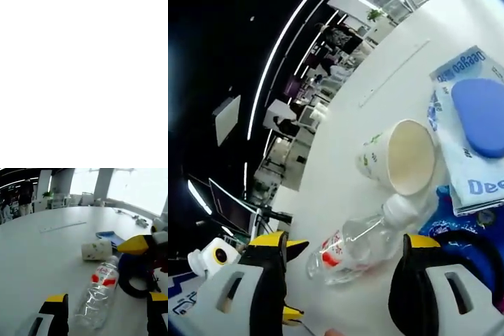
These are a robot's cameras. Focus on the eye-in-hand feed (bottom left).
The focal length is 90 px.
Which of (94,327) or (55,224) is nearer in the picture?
(94,327)

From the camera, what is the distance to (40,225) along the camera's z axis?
50.1 centimetres

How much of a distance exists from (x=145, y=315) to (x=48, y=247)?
0.360m

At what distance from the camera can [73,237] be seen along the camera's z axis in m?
0.389

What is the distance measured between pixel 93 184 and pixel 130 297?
365.7 cm

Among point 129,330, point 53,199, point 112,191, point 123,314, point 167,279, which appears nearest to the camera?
point 129,330

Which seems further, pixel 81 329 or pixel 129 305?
pixel 129 305

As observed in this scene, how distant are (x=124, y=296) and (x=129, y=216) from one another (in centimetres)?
116.0

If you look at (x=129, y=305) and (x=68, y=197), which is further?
(x=68, y=197)

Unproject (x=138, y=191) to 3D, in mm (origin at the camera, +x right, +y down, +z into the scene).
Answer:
(1322, -1639, 1677)

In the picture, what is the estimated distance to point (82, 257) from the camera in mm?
260

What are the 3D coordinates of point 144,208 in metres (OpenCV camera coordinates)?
(1.483, -1.171, 1.763)

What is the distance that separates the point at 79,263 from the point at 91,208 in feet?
3.260

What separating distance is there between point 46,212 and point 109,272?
85.3 centimetres

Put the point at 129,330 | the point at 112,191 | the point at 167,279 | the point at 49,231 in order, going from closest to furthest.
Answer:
the point at 129,330 < the point at 167,279 < the point at 49,231 < the point at 112,191

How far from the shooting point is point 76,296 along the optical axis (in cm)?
17.9

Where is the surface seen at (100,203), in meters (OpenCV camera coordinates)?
(0.355, -1.227, 2.031)

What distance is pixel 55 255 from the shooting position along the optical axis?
0.286 m

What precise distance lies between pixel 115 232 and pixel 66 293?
16.61 inches

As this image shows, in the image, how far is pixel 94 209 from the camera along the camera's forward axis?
1032 mm

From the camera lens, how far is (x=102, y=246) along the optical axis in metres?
0.240

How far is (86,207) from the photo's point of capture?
1.111 m

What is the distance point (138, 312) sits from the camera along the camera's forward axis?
0.139 m
